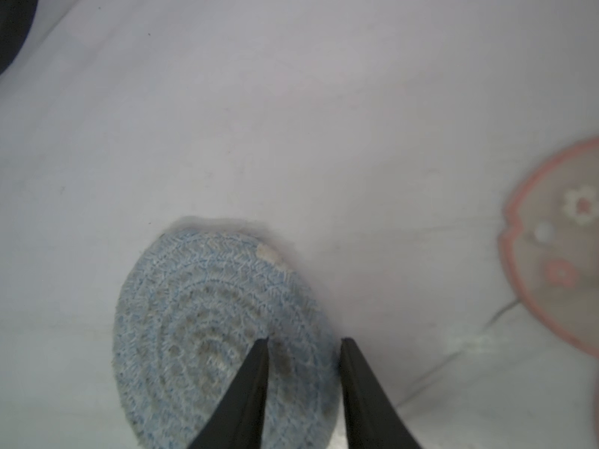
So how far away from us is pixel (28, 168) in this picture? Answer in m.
0.143 m.

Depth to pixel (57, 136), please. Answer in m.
0.137 m.

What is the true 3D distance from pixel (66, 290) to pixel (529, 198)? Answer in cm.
21.1 cm.

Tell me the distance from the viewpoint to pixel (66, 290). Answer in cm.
13.6 cm.

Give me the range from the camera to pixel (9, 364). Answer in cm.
14.8 cm.

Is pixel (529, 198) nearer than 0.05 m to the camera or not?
No.

